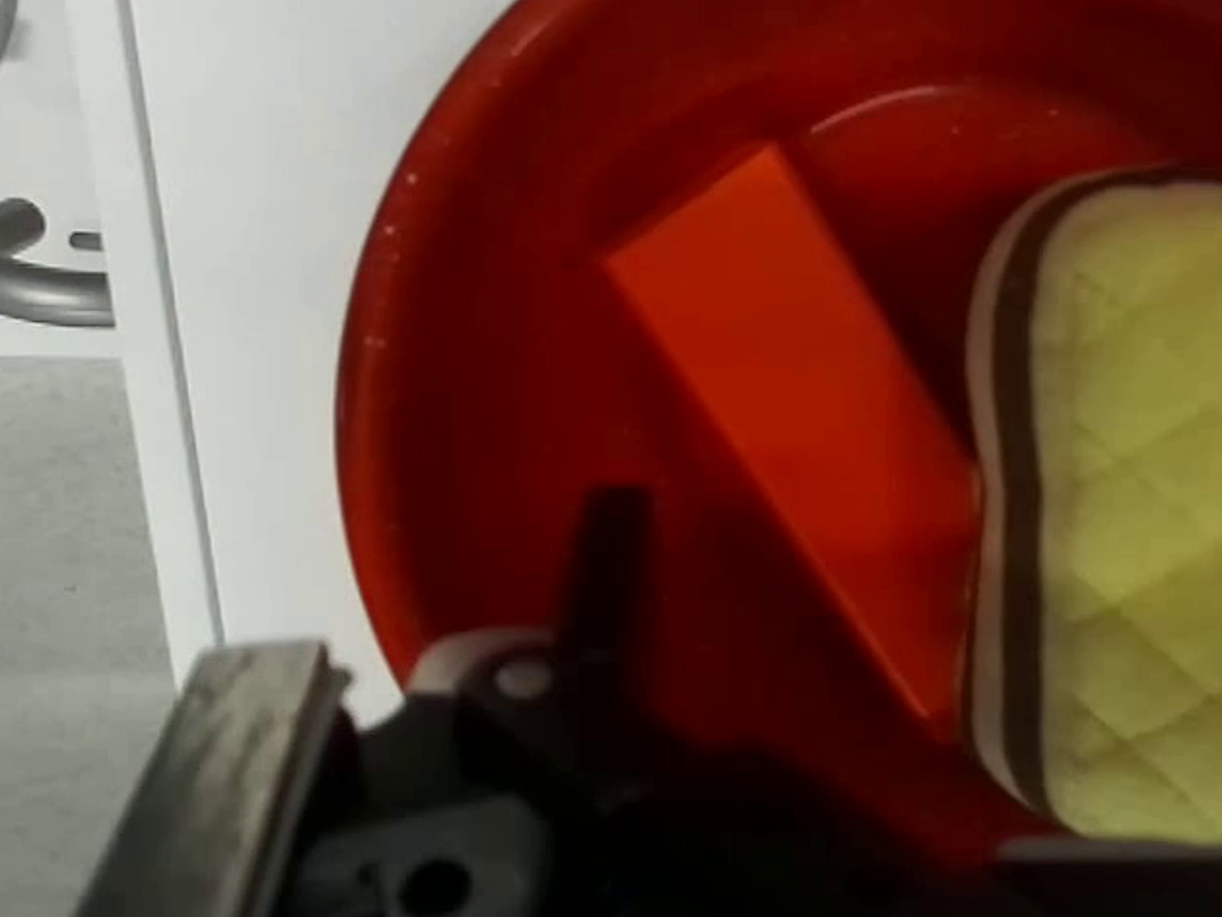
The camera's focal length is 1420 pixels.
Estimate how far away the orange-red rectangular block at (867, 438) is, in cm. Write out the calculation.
Physical span ≈ 2.8 cm
Edge pixels: (768, 504), (930, 397)
Apparent span = √((930 − 768)² + (504 − 397)²) = 194 px
Distance = focal length × physical span ÷ apparent span = 1420 × 2.8 ÷ 194 = 20.5 cm
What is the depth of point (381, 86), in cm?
21.6
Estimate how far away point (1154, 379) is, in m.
0.165
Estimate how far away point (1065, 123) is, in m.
0.202
